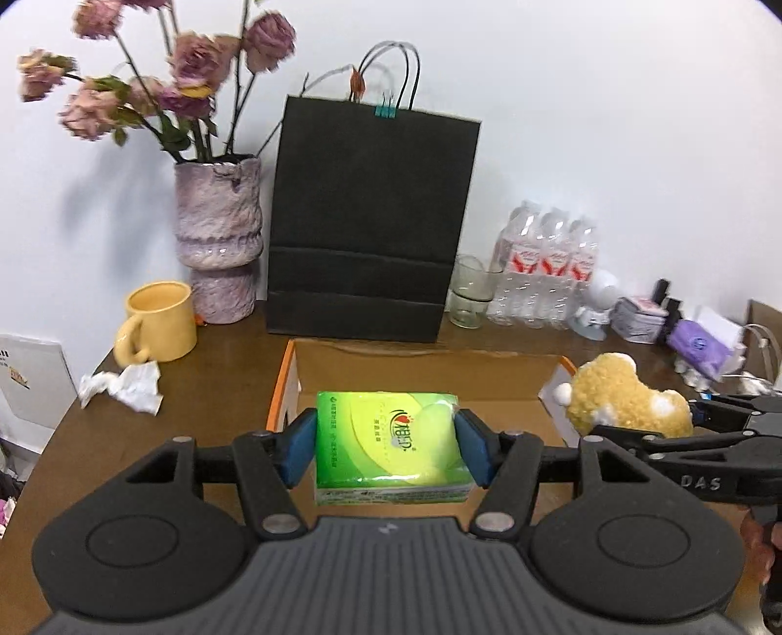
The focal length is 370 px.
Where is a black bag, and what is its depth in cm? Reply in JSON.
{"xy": [372, 220], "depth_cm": 46.4}
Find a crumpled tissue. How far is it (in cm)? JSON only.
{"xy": [125, 386], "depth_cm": 33.8}
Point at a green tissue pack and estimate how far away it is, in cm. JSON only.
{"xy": [391, 440], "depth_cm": 13.5}
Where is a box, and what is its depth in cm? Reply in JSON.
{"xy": [430, 362], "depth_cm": 40.7}
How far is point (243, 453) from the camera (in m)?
0.087
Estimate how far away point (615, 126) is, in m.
0.513
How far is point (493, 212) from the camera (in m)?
0.591
